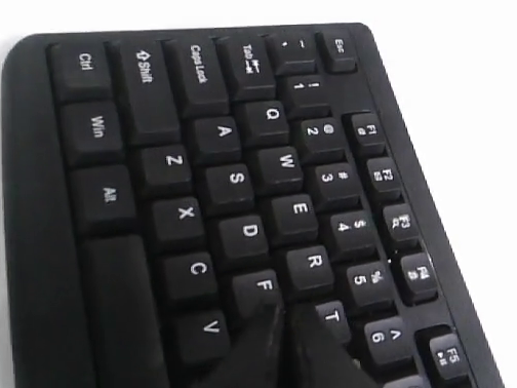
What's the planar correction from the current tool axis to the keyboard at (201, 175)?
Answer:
left: 0.027 meters, up: 0.031 meters
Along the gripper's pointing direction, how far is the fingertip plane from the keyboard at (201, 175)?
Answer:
0.063 meters
